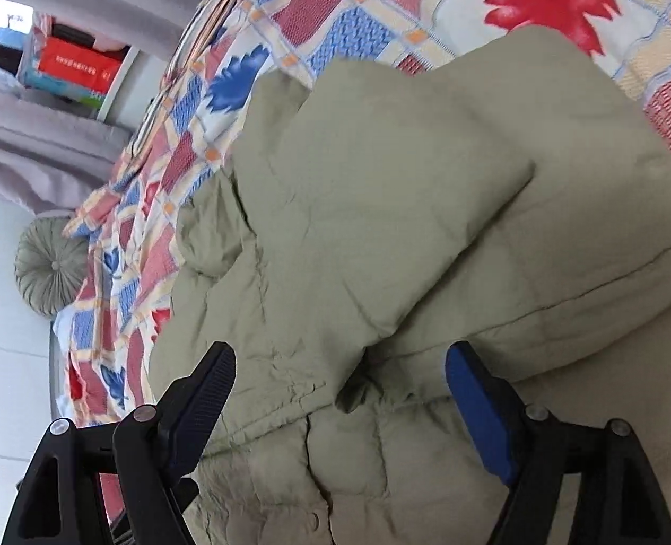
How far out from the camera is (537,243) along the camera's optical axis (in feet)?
0.37

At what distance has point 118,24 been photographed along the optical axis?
520 mm

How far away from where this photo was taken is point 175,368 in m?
0.35

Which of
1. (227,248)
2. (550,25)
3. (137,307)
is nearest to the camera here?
(550,25)

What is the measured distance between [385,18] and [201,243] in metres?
0.30

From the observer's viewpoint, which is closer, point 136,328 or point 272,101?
point 272,101

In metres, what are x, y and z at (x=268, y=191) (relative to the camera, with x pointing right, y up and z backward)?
(-0.054, 0.065, -0.252)

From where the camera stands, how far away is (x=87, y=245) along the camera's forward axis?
0.89 meters

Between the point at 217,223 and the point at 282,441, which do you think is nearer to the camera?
the point at 282,441

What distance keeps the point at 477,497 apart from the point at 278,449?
15.9 centimetres

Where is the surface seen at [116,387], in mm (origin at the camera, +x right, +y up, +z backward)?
(-503, -267, -598)

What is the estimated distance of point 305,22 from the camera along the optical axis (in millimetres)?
333

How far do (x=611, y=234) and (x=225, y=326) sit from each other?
28.9cm

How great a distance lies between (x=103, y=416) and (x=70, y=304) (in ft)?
1.52

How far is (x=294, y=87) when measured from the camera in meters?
0.24

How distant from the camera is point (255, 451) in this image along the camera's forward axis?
9.71 inches

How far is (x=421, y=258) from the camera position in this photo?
13.1 cm
